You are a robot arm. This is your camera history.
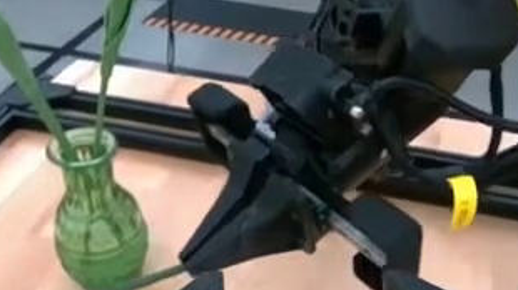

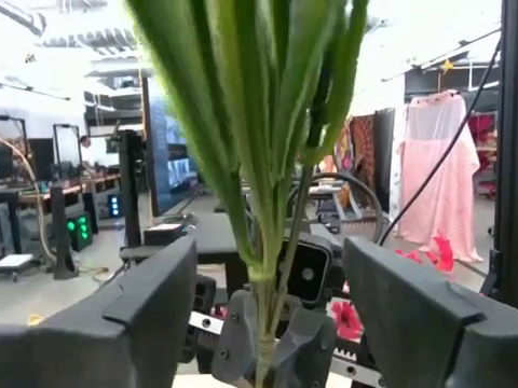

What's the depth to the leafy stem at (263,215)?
10.7 centimetres
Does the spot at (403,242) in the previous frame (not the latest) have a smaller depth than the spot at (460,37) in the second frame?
yep
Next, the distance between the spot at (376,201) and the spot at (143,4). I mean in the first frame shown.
324.8 centimetres
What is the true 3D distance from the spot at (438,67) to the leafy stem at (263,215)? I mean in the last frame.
588.5 centimetres
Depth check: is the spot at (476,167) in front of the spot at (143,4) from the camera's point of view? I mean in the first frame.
yep
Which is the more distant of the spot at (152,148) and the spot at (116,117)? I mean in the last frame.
the spot at (116,117)
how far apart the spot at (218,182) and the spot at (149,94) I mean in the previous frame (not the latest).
20.3 centimetres
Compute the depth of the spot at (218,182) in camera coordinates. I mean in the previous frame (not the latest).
57.4 centimetres
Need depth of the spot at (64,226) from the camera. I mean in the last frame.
374.0 centimetres
